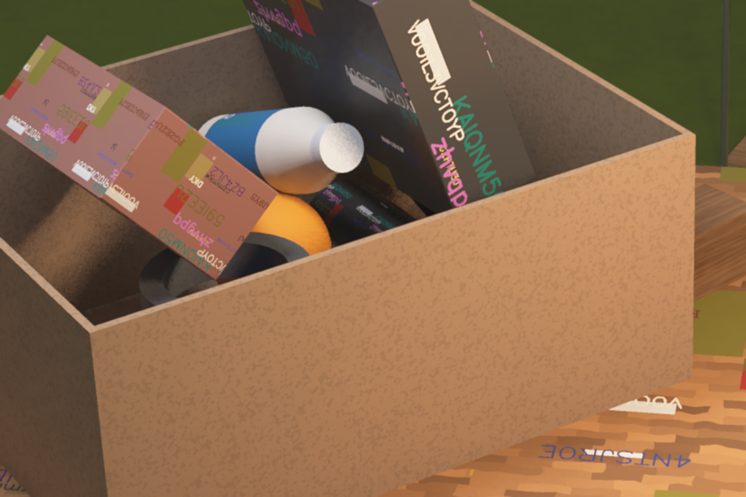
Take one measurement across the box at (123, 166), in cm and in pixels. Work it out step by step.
Real size ≈ 6.5 cm
Edge pixels: (100, 200), (166, 107)
Size in the image = √((166 − 100)² + (200 − 107)²) = 114 px
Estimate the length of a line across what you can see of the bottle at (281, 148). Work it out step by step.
Real size ≈ 5.2 cm
Edge pixels: (278, 110), (286, 192)
Size in the image = √((286 − 278)² + (192 − 110)²) = 82 px
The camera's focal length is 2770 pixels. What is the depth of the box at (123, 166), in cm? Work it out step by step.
Distance from the camera = focal length × real size / size in the image = 2770 × 6.5 / 114 = 157.9 cm
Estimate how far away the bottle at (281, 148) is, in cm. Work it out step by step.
Distance from the camera = focal length × real size / size in the image = 2770 × 5.2 / 82 = 175.7 cm
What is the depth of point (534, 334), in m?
1.64
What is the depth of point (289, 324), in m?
1.54
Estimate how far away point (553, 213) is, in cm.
161.2
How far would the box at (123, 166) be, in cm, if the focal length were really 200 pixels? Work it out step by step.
Distance from the camera = focal length × real size / size in the image = 200 × 6.5 / 114 = 11.4 cm
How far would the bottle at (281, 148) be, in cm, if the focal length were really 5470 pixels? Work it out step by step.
Distance from the camera = focal length × real size / size in the image = 5470 × 5.2 / 82 = 346.9 cm
